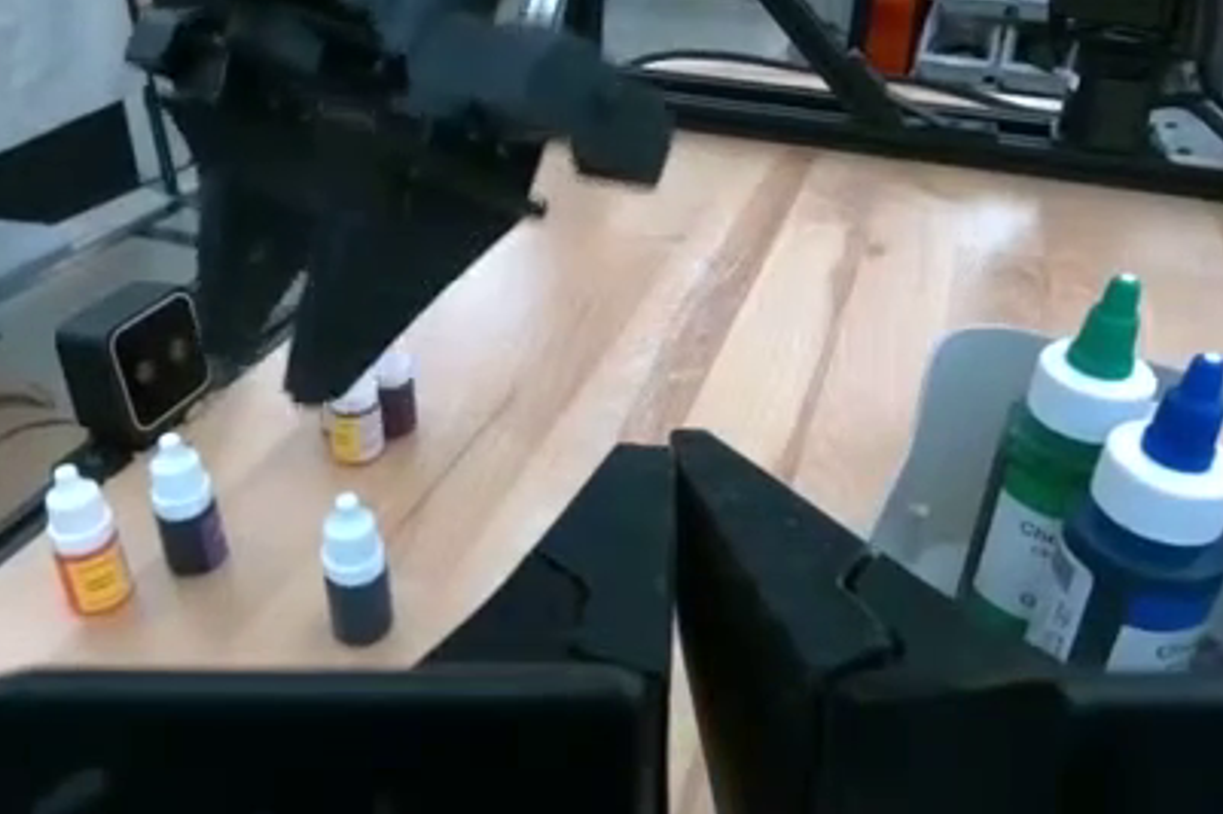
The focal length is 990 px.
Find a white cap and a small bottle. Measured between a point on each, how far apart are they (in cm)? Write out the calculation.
White cap: at (355, 541), depth ≈ 27.8 cm
Small bottle: at (96, 577), depth ≈ 29.7 cm
Offset in the image plane ≈ 8.4 cm
Depth offset = 29.7 - 27.8 = 1.9 cm
Total distance = sqrt(offset in the image plane^2 + depth offset^2) = sqrt(8.4^2 + 1.9^2) = 8.6 cm
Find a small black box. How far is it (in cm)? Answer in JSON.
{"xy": [129, 339], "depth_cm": 35.8}
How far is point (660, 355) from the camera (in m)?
0.439
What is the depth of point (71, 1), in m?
2.346
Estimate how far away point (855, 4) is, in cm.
245.8
